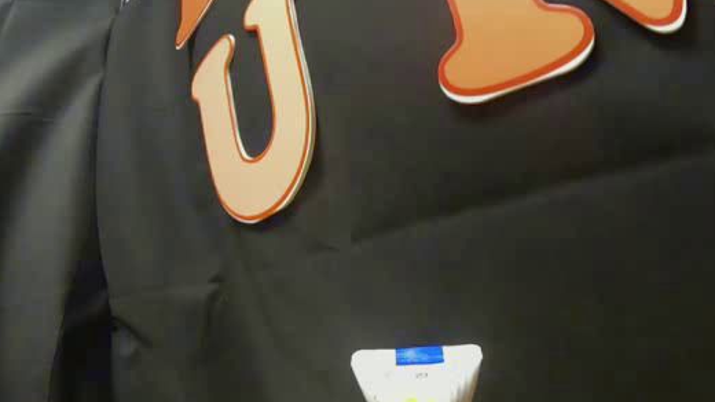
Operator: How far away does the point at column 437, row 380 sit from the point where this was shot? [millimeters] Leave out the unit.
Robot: 142
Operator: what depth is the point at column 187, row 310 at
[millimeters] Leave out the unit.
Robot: 620
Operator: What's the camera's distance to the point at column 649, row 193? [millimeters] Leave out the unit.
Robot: 217
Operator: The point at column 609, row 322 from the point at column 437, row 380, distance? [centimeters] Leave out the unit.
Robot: 16.0
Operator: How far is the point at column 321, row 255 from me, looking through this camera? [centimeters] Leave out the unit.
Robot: 41.4
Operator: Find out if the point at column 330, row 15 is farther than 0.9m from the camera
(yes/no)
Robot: No
